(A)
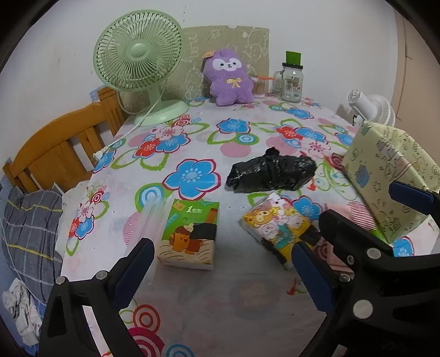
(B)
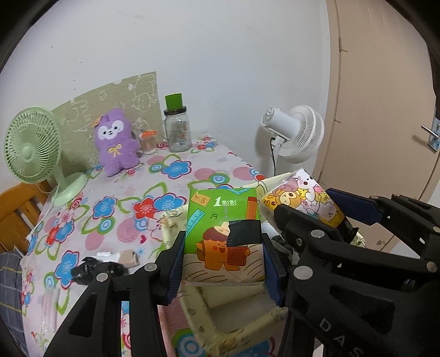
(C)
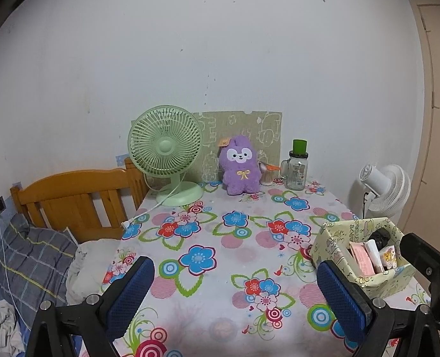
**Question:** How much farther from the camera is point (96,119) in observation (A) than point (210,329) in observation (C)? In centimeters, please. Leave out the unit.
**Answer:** 20.6

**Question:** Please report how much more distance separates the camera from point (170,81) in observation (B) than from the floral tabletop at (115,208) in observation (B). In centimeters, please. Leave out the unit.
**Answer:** 16.2

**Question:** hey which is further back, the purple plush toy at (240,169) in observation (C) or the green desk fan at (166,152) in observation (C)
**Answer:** purple plush toy

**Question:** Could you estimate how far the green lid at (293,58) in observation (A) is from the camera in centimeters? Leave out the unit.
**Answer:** 38.1

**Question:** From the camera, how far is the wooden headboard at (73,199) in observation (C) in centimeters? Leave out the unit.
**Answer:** 74.2

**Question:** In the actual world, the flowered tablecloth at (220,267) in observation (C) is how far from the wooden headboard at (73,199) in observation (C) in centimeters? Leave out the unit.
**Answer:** 79.5

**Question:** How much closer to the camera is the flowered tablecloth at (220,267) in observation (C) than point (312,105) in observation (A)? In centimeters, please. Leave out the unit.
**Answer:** 9.8

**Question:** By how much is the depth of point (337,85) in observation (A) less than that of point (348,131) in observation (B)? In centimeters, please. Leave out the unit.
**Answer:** 23.7

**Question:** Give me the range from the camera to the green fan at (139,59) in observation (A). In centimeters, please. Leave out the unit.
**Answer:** 24.7

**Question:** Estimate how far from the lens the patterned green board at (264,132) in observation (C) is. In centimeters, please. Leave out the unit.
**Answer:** 77.0

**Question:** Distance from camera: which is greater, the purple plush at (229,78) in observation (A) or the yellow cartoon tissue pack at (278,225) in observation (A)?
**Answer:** purple plush

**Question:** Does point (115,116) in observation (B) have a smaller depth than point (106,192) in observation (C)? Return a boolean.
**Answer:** true

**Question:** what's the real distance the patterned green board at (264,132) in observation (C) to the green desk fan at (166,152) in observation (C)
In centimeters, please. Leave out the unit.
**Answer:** 42.1

